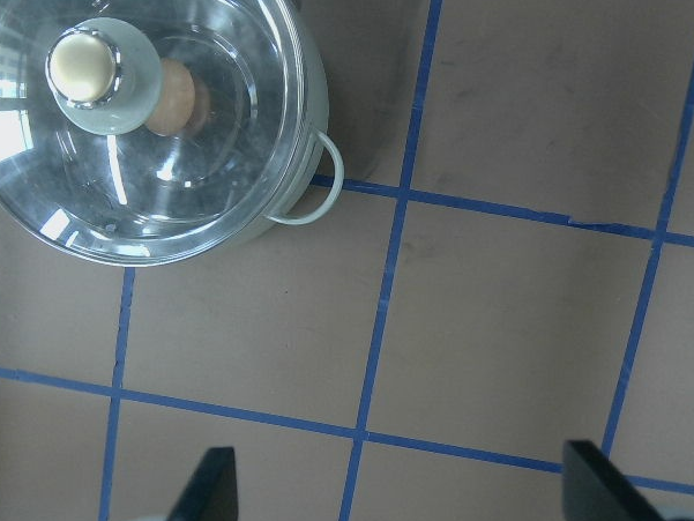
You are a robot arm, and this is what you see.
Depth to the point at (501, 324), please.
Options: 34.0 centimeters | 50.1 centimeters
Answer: 50.1 centimeters
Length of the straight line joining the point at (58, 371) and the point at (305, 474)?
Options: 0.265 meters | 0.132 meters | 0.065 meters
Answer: 0.265 meters
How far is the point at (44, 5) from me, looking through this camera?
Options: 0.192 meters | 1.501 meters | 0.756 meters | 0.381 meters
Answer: 0.381 meters
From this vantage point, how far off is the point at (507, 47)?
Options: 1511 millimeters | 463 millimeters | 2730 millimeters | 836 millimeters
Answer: 463 millimeters
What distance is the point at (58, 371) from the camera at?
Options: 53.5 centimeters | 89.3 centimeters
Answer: 53.5 centimeters
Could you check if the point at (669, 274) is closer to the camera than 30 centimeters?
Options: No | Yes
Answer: No
